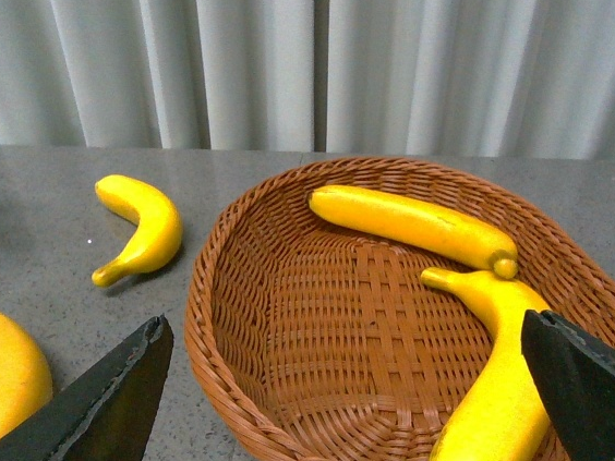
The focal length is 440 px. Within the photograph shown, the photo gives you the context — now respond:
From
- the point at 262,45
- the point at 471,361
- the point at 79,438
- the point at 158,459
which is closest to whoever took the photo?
the point at 79,438

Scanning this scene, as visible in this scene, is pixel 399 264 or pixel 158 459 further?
pixel 399 264

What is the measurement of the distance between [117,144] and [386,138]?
414 mm

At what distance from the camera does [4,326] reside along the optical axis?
0.878 ft

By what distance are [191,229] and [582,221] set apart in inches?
16.21

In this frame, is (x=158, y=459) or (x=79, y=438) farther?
(x=158, y=459)

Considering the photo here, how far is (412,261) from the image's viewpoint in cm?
37.8

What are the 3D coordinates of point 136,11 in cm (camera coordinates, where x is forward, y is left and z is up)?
(57.9, 23.2, 29.8)

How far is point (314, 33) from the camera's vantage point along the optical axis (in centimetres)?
58.0

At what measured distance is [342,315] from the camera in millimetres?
320

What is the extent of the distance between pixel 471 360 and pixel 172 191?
0.382 meters

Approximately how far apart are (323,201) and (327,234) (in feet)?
0.114

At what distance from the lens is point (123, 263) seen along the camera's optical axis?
0.348 meters

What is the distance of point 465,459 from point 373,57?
1.737 ft

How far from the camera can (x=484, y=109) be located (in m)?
0.617

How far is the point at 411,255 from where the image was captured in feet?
1.259

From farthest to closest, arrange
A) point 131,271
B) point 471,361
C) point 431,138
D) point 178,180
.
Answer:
point 431,138, point 178,180, point 131,271, point 471,361

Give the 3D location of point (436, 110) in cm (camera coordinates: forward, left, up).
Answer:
(61.1, -18.1, 16.9)

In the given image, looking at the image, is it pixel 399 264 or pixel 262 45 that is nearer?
pixel 399 264

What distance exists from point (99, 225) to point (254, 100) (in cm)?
29.9

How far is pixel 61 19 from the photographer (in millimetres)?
553

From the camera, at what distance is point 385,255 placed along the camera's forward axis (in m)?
0.385

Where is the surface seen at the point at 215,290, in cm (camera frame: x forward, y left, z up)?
(27.0, 5.7, -3.7)
